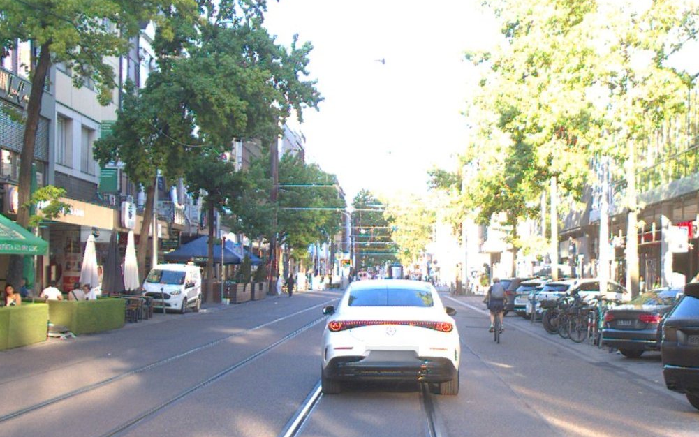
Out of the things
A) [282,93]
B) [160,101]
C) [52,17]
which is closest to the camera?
[52,17]

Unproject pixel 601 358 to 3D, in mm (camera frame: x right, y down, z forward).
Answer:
(5411, 2869, 23884)

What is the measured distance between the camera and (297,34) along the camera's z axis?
43.1 metres

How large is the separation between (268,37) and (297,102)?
8.65 feet

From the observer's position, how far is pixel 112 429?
11494 millimetres

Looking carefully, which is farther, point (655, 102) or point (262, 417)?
point (655, 102)

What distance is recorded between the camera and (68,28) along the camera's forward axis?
25.6 m

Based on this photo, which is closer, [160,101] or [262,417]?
[262,417]

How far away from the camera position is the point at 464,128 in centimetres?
5788

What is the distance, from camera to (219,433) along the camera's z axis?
11.2 metres

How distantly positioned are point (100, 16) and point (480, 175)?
32.1 meters

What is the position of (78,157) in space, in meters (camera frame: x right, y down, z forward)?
(-11.42, -2.44, 48.61)

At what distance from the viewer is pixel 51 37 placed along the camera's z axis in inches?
986

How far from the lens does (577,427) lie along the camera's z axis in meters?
11.8

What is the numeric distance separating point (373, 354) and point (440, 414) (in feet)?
3.91

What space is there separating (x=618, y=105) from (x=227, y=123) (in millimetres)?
16152

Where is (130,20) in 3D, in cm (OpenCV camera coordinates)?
(-535, -463, 2830)

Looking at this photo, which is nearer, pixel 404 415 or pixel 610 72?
pixel 404 415

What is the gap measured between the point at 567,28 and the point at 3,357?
48.9 feet

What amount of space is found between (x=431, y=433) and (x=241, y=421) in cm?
213

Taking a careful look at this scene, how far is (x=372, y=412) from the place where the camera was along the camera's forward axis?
12839 millimetres

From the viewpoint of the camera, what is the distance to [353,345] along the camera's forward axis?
13.8 meters

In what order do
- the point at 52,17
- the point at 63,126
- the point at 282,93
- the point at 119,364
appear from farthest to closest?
the point at 63,126
the point at 282,93
the point at 52,17
the point at 119,364
